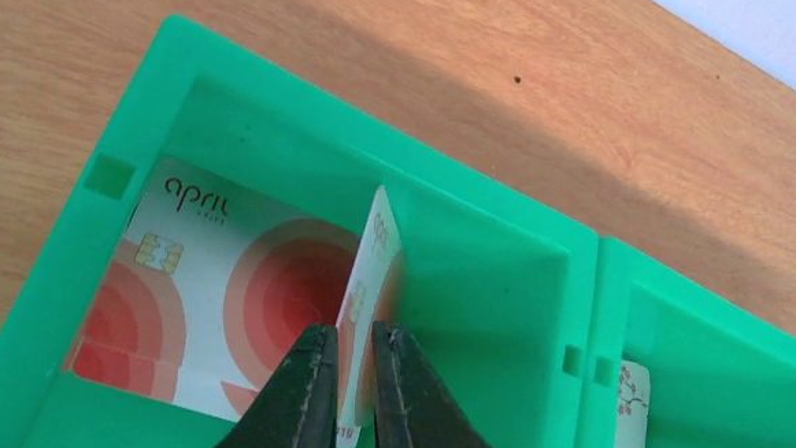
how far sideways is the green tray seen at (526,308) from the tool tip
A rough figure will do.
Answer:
Right 4 cm
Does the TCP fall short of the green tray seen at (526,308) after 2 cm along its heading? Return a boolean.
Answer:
True
